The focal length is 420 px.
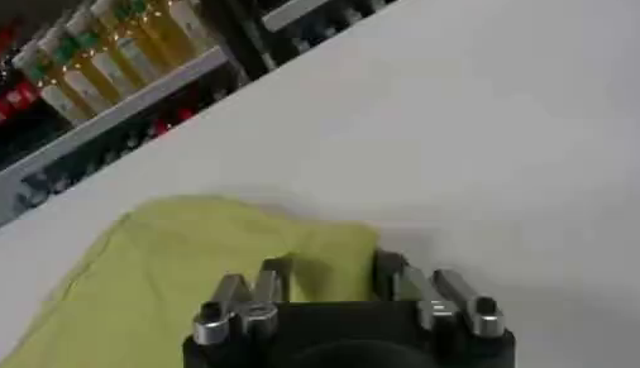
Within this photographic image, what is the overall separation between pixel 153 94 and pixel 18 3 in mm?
518

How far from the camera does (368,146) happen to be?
12.23 inches

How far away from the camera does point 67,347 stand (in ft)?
0.997

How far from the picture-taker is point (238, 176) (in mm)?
364

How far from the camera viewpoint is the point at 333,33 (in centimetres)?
108.4

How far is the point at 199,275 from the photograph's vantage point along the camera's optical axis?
291mm

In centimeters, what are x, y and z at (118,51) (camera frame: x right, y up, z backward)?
(-45.2, 29.7, -93.5)

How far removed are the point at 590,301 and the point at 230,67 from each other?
43.26 inches

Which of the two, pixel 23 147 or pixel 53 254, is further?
pixel 23 147

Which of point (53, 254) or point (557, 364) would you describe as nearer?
point (557, 364)

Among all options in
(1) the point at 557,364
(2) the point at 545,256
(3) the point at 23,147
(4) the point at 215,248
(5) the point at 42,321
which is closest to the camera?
(1) the point at 557,364

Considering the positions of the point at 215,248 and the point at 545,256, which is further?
the point at 215,248

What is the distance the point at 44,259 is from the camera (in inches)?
16.61

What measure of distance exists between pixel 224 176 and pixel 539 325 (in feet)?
0.908

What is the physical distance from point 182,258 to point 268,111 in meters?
0.177

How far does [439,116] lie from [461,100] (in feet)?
0.066

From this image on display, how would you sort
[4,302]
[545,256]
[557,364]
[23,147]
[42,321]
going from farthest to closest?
[23,147] → [4,302] → [42,321] → [545,256] → [557,364]

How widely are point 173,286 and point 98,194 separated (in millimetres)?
241

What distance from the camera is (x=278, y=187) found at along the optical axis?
0.326 m

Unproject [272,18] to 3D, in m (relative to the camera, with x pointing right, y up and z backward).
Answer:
(-0.103, 0.358, -0.902)

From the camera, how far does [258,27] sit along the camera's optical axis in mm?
883

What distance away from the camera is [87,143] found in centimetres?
122.9

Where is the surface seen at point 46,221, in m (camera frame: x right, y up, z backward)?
(-0.319, -0.044, -0.488)
